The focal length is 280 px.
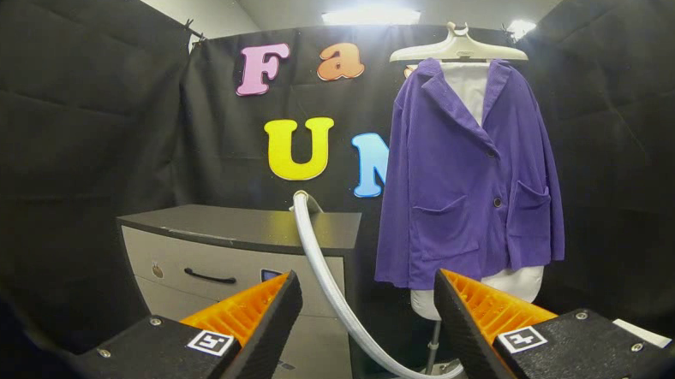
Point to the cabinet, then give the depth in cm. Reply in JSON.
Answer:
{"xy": [237, 257], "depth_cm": 41.7}

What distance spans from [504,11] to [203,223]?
11.762 feet

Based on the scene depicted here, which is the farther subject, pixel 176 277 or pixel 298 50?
pixel 298 50

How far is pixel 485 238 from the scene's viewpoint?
53.2 cm

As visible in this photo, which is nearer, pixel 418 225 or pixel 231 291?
pixel 231 291

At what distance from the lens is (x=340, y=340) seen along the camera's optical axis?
438mm

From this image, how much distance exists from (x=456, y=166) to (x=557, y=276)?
879mm

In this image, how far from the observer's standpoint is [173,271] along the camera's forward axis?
1.509ft

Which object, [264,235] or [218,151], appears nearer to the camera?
[264,235]

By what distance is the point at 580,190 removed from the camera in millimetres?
776

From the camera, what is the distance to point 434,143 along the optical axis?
1.878ft

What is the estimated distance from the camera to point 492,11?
2.198m

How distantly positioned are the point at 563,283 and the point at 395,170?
0.952 m

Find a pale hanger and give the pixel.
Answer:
[458,47]

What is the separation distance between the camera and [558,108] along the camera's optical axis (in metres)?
0.874

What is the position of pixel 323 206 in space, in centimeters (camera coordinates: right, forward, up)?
(-6.1, 119.0, -8.4)

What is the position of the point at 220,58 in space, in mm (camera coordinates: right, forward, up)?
(-622, 1203, 740)

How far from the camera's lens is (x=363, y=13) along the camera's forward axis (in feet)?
8.393

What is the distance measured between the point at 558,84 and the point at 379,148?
88.3cm
